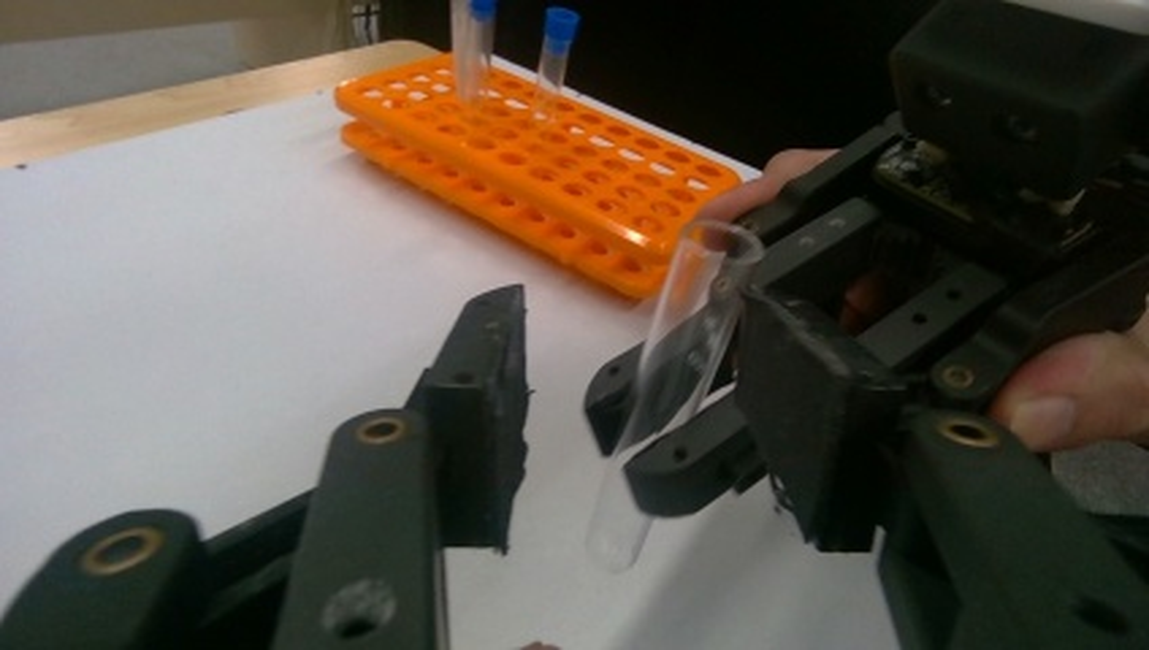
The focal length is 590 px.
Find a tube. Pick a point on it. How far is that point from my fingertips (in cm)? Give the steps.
Where the fingertips would meet: at (624, 363), depth: about 11.4 cm
Tube: at (692, 288), depth: about 10.8 cm
Forward = object depth - fingertip depth = 10.8 - 11.4 = -0.6 cm
Right of the fingertips: about 1.2 cm
Down from the fingertips: about -1.4 cm
Total distance = sqrt(forward^2 + right^2 + down^2) = sqrt((-0.6)^2 + 1.2^2 + (-1.4)^2) = 1.9 cm
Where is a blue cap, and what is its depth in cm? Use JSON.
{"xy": [559, 28], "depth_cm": 29.5}
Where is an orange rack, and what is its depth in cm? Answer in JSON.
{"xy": [575, 182], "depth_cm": 33.0}
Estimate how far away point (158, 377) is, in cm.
24.4
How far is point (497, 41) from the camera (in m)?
1.293
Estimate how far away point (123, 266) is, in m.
0.287
